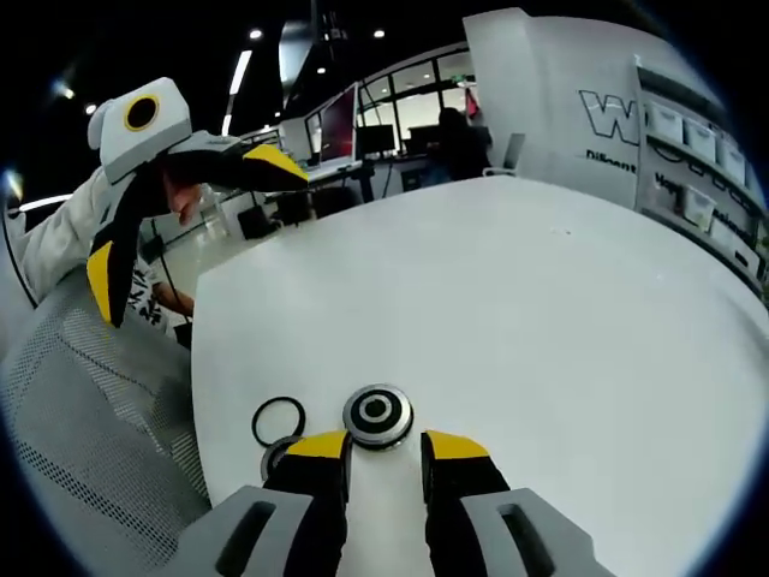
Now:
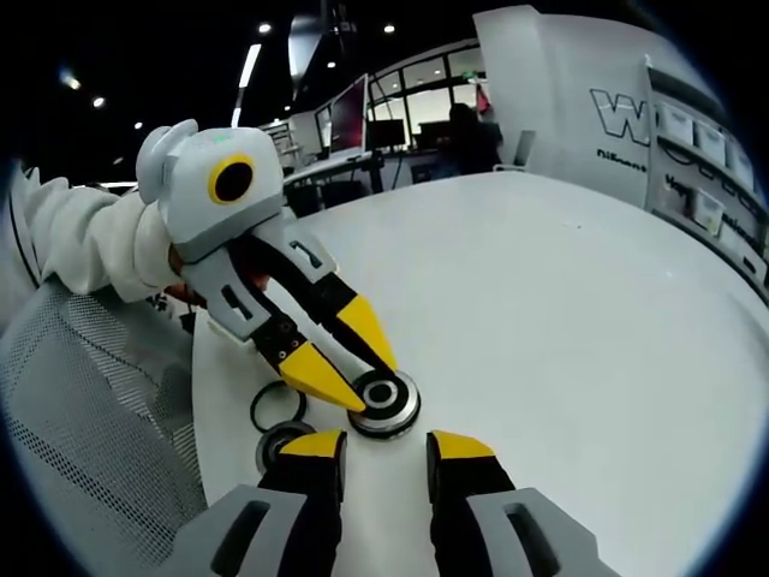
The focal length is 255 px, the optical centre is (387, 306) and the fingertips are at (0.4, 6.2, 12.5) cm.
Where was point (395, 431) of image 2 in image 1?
[391, 442]
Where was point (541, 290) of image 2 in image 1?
[530, 299]
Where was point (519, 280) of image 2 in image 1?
[509, 290]
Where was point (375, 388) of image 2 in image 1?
[371, 404]
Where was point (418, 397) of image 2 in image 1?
[411, 411]
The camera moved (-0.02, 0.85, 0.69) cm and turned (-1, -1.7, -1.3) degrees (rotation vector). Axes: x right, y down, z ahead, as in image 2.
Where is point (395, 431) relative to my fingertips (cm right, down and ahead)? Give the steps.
In image 1: (391, 442)
Lens distortion: small
With the camera's turn undone = (391, 442) rotated by (1, 1.7, 1.3) degrees = (395, 437)
Disparity in y = 437 − 431 = 6 px, too small to triangulate
Estimated depth ≈ 12.8 cm
Right of the camera ≈ 0.5 cm
Down from the camera ≈ 6.9 cm
From the fingertips = (right, down, depth) − fingertips = (0.5, 6.9, 12.8) − (0.4, 6.2, 12.5) = (0.1, 0.7, 0.3) cm
Between the fingers? yes
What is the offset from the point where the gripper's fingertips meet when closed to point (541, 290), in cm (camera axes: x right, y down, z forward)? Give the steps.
In image 1: (530, 299)
Lens distortion: too large to triangulate
Estimated depth ≈ 22.5 cm
Right of the camera ≈ 15.7 cm
Down from the camera ≈ -1.7 cm
From the fingertips = (right, down, depth) − fingertips = (15.7, -1.7, 22.5) − (0.4, 6.2, 12.5) = (15.3, -7.9, 10.0) cm
Between the fingers? no
